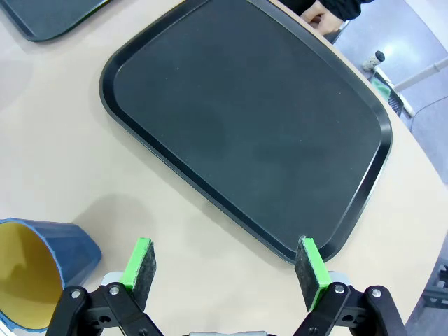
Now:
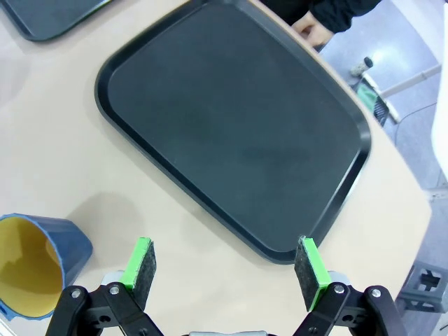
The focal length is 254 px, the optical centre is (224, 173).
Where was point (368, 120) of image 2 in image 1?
[388, 111]
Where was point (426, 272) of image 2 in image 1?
[445, 268]
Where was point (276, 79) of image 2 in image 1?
[290, 70]
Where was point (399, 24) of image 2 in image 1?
[407, 17]
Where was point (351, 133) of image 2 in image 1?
[370, 125]
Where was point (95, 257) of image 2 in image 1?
[104, 262]
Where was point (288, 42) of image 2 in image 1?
[301, 32]
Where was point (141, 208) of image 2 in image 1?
[151, 210]
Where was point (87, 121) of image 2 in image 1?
[93, 120]
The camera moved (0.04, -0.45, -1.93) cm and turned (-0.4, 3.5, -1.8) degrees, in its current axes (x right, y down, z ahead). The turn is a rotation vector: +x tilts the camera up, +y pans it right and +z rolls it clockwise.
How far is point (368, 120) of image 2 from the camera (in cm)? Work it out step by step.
Same point in image 1: (388, 111)
Lens distortion: too large to triangulate
Estimated depth ≈ 36.9 cm
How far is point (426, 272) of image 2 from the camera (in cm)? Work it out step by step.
Same point in image 1: (445, 268)
Lens distortion: too large to triangulate
Estimated depth ≈ 145.3 cm
